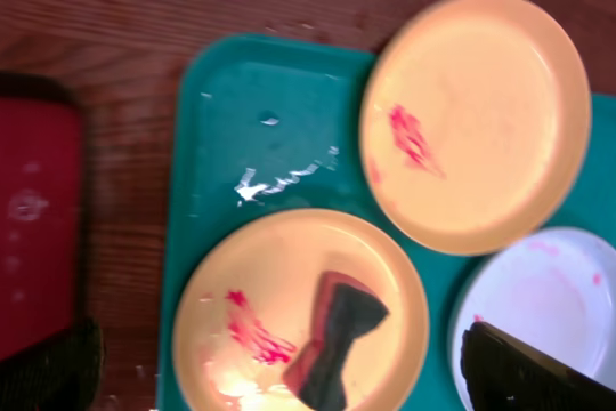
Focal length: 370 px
(1) Imagine wiping the image blank with a sideways stroke beginning at the left border. Does the mid-frame yellow plate at (477, 106) vanish ahead of the centre point?
Solution: no
(2) Relative to the mid-frame yellow plate at (477, 106), is the camera's pointing error a leftward one?
Solution: yes
